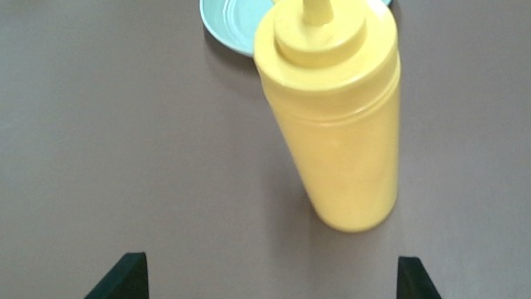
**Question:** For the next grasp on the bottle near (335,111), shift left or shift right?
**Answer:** Right.

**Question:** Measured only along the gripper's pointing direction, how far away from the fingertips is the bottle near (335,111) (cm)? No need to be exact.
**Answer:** Around 1 cm.

